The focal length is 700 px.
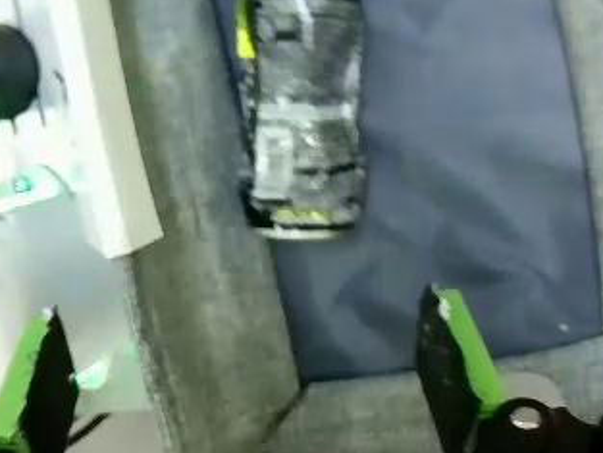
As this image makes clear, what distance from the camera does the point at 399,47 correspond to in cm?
30.2

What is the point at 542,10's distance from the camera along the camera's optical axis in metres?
0.28

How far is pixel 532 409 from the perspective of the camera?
0.10m

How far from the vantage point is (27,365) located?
0.12 meters

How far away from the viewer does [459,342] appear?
0.418ft

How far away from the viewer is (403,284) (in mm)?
324

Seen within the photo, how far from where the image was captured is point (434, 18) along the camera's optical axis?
295 mm

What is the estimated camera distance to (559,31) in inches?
11.11

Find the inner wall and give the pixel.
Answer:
(187, 247)

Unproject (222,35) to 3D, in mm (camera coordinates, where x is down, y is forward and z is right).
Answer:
(-88, 316, -36)
